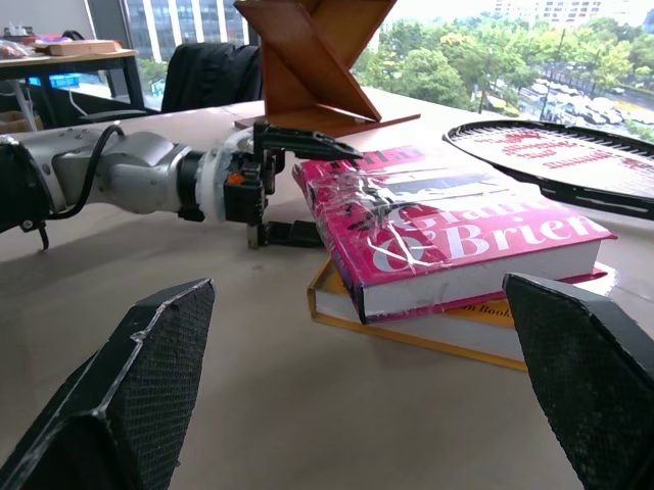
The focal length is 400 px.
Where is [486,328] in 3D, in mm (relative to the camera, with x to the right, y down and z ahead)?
(95, 48, 230)

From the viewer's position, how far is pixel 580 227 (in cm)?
23.7

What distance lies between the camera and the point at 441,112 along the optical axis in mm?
737

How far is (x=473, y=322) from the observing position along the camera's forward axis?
0.758 feet

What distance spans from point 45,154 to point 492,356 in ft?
1.13

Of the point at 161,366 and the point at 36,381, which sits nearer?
the point at 161,366

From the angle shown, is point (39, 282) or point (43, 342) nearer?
point (43, 342)

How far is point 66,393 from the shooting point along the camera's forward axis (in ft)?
0.19

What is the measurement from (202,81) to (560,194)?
84.6 centimetres

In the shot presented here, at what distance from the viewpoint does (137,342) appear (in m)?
0.07

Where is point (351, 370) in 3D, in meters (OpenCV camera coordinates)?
(0.017, 0.073, 0.235)

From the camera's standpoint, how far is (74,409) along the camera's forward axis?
0.183 feet

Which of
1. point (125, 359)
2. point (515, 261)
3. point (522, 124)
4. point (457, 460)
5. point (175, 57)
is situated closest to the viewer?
point (125, 359)

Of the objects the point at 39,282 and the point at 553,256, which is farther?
the point at 39,282

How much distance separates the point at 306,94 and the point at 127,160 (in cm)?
43.8

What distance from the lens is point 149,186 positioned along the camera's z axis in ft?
1.02

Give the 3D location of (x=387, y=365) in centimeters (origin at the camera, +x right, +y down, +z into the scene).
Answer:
(3.9, 7.2, 23.8)

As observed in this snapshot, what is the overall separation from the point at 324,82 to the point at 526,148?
0.30 m

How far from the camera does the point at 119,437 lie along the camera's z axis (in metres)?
0.06

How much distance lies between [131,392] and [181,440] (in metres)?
0.02

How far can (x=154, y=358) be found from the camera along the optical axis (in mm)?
69

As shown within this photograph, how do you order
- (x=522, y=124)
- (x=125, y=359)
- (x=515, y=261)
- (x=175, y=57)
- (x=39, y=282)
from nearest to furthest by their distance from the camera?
(x=125, y=359) < (x=515, y=261) < (x=39, y=282) < (x=522, y=124) < (x=175, y=57)
